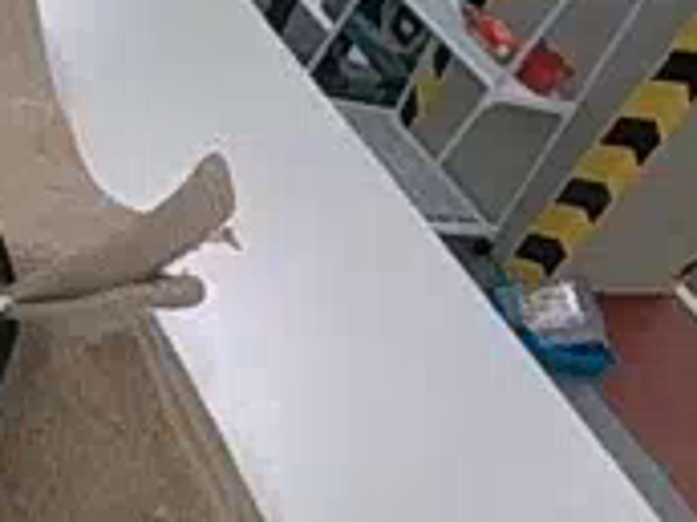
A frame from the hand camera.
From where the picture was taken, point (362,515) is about 0.321 m away.
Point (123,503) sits 0.257 m from the camera.
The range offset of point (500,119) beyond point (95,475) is 2.136 m.
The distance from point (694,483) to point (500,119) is 1.041 m.
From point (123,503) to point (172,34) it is 0.374 m.
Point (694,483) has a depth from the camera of 2.082 m.
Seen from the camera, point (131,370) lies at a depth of 0.289 m.
